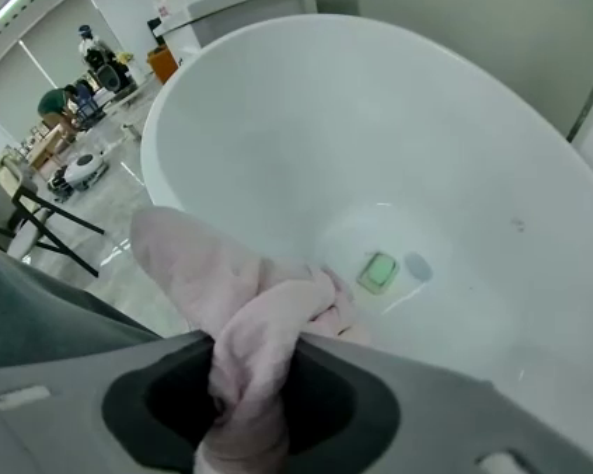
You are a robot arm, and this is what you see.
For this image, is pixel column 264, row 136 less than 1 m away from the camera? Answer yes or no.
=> yes
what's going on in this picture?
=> a gripper is holding a twisted pink cloth over a white tub with a small green block in it, while people and chairs can be seen in the room behind.
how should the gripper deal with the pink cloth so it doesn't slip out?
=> keep a firm pinch on the bunched-up part and move slowly so the loose ends don't snag.
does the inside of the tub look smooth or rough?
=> smooth and glossy
